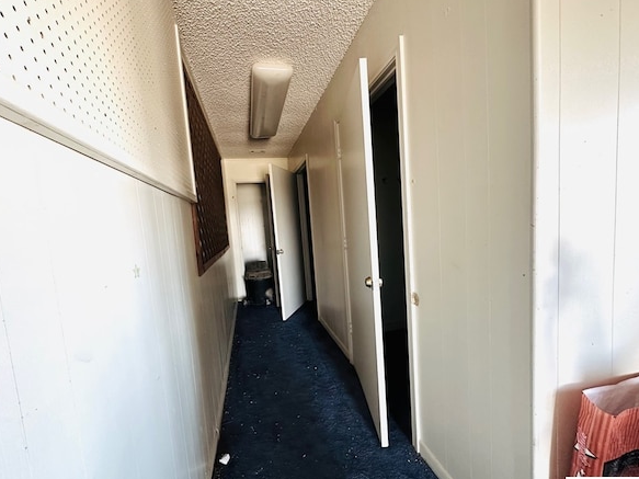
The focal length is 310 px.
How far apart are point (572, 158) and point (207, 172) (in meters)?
2.48

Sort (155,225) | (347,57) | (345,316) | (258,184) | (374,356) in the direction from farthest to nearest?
(258,184), (345,316), (347,57), (374,356), (155,225)

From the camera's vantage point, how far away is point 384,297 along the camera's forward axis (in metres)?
3.26

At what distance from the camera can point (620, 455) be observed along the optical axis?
88cm

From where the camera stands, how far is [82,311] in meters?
0.59

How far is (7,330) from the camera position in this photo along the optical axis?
401 millimetres

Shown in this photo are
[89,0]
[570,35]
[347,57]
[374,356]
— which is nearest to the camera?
[89,0]

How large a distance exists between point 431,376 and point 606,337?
2.32 feet

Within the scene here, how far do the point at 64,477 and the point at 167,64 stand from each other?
60.6 inches

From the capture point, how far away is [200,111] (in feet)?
8.14

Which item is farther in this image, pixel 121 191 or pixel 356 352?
pixel 356 352

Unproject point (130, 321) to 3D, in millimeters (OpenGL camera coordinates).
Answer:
(-498, -218, -806)

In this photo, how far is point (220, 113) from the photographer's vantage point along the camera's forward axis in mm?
2975

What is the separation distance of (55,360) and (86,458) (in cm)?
20

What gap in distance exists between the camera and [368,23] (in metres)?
1.76

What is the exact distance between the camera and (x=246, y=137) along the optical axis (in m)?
3.79

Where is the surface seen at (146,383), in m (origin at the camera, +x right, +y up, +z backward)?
(-0.49, -0.41, -0.86)

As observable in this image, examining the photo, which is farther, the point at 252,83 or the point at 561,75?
the point at 252,83

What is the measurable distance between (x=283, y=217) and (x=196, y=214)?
1959 millimetres

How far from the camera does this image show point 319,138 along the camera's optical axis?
9.94 ft

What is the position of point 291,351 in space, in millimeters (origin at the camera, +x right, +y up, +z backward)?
(-274, -1069, -2907)

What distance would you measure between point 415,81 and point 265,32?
3.34 feet

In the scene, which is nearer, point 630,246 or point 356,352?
point 630,246
